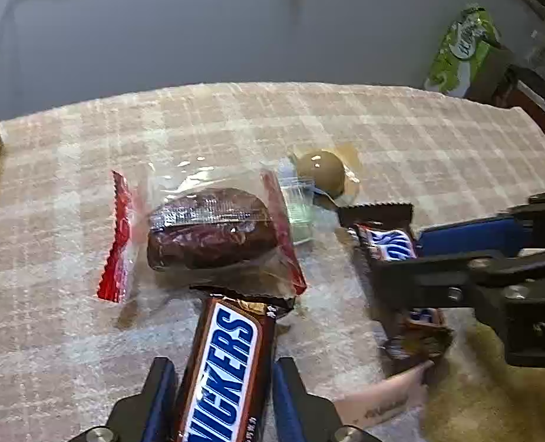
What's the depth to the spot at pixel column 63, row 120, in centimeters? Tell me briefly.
Its depth is about 19.0 cm.
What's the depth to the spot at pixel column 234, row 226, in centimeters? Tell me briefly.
Its depth is about 13.0 cm.
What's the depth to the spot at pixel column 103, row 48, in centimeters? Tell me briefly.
Its depth is about 53.1 cm.
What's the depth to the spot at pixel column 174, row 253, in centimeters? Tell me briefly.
Its depth is about 12.4 cm.
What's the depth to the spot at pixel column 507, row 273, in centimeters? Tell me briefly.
Its depth is about 8.6 cm.
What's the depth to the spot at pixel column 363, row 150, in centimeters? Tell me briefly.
Its depth is about 22.5 cm.
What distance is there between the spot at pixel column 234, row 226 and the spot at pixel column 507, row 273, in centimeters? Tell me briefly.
Looks like 9.2 cm.
